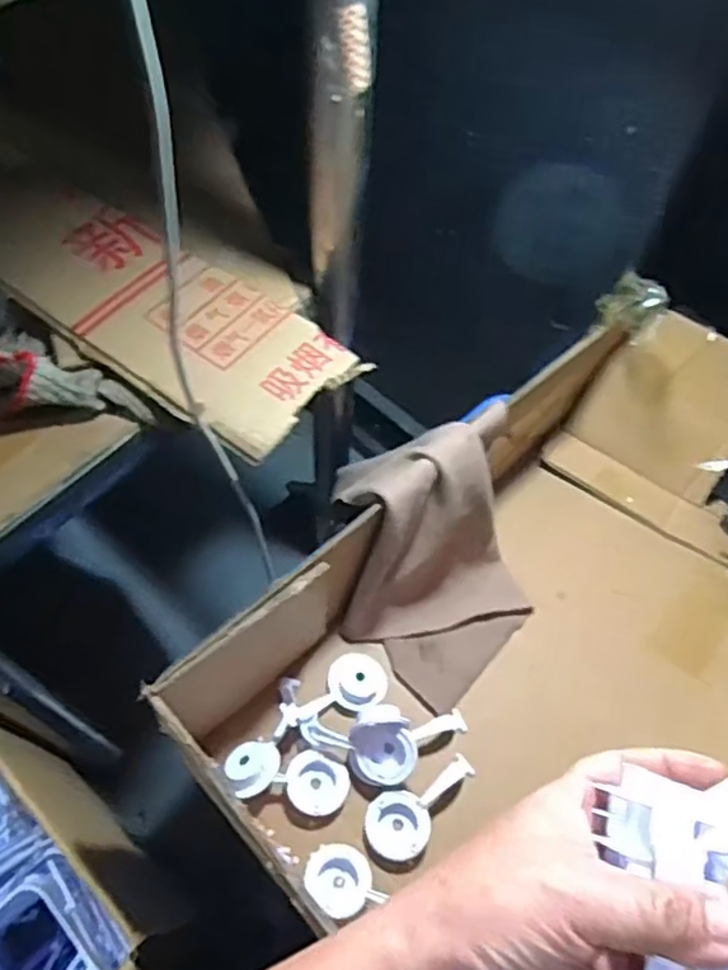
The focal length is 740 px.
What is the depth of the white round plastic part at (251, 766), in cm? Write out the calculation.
Edges: (251, 740), (251, 799)
Physical span ≈ 3.9 cm
Span in the image = 799 - 740 = 59 px
Distance = focal length · physical span / span in the image = 740 · 3.9 / 59 = 48.9 cm
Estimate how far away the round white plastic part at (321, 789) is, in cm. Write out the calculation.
Edges: (315, 750), (315, 819)
Physical span ≈ 4.6 cm
Span in the image = 819 - 750 = 69 px
Distance = focal length · physical span / span in the image = 740 · 4.6 / 69 = 49.3 cm
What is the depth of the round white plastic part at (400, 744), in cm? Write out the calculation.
Edges: (350, 730), (464, 730)
Physical span ≈ 7.5 cm
Span in the image = 464 - 350 = 114 px
Distance = focal length · physical span / span in the image = 740 · 7.5 / 114 = 48.7 cm
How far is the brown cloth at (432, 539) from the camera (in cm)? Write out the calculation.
Edges: (415, 438), (448, 712)
Physical span ≈ 19.2 cm
Span in the image = √((448 - 415)² + (712 - 438)²) = 276 px
Distance = focal length · physical span / span in the image = 740 · 19.2 / 276 = 51.5 cm
